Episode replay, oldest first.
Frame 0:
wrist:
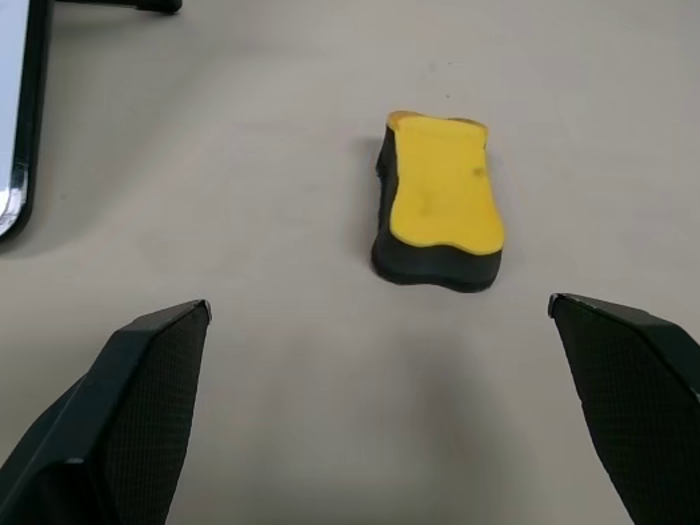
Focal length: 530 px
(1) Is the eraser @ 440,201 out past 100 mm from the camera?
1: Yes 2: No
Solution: 1
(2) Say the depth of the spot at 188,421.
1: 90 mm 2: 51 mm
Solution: 1
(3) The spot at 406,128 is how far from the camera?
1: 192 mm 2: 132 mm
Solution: 1
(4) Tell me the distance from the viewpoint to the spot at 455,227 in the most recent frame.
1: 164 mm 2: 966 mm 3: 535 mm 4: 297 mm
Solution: 1
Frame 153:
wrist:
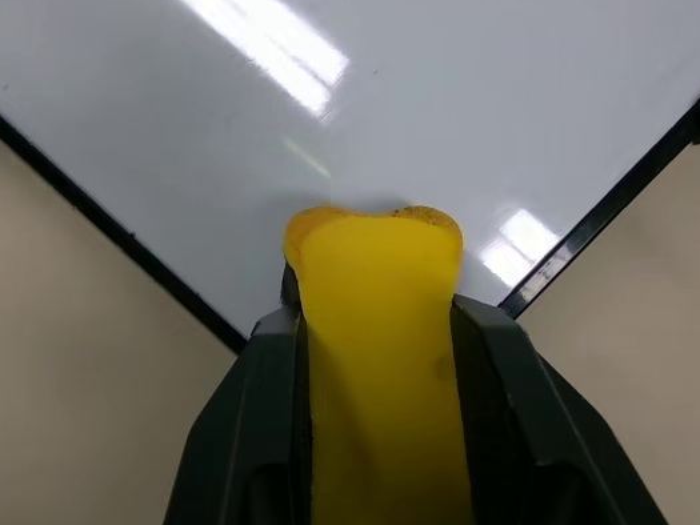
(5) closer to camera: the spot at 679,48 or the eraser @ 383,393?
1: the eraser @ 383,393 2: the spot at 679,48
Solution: 1
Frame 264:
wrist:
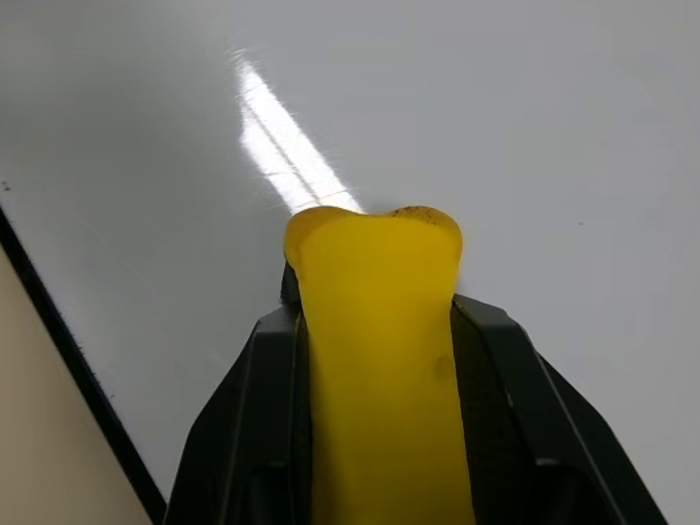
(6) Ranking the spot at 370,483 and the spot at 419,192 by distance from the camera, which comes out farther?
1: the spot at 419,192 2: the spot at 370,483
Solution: 1
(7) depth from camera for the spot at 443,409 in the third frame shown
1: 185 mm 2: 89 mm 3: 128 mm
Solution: 2
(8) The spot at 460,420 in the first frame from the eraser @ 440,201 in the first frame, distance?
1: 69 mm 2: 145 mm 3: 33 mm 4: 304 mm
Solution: 1
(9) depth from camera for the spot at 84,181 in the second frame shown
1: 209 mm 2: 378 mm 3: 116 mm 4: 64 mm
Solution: 3
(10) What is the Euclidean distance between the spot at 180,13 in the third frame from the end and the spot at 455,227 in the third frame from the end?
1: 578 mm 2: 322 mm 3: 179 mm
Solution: 3
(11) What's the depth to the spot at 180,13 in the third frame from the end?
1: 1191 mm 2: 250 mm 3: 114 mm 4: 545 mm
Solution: 2
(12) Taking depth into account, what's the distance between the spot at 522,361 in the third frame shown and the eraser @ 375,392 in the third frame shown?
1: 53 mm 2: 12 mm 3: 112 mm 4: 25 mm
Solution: 4
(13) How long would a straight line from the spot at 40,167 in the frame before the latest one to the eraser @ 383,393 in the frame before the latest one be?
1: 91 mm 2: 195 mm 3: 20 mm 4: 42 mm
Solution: 1
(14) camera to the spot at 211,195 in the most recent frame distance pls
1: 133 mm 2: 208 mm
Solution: 1
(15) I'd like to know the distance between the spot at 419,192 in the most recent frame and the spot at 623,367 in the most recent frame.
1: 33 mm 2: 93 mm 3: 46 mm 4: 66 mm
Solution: 4
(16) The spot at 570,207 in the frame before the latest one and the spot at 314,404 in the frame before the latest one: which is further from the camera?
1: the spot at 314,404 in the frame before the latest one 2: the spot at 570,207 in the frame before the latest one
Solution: 2
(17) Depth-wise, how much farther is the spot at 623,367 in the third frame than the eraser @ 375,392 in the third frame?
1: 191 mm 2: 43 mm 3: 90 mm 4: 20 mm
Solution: 2
